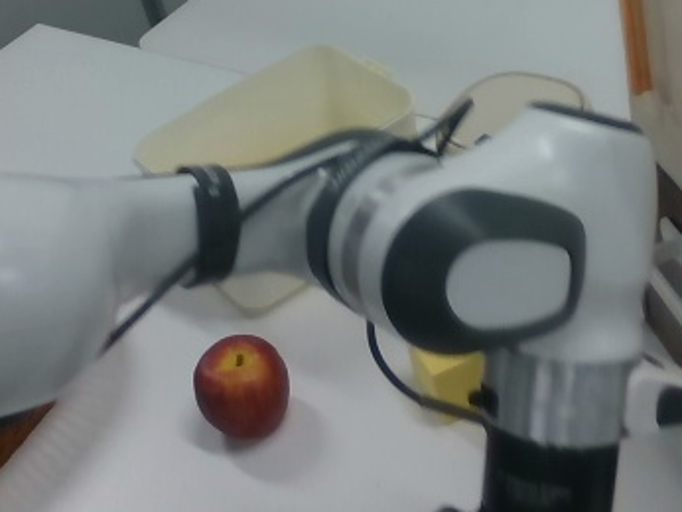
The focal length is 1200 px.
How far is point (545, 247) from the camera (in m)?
0.589
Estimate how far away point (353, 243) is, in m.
0.610
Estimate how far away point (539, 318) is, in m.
0.594
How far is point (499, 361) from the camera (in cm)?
65.3
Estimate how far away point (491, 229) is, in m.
0.580
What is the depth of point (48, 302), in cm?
48.7
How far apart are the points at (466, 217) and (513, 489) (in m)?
0.180
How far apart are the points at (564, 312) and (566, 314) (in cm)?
0.5
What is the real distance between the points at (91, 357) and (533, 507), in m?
0.275
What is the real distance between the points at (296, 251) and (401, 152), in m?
0.083
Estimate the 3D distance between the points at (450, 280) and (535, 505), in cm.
16.6
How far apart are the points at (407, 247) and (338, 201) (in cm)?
6.9
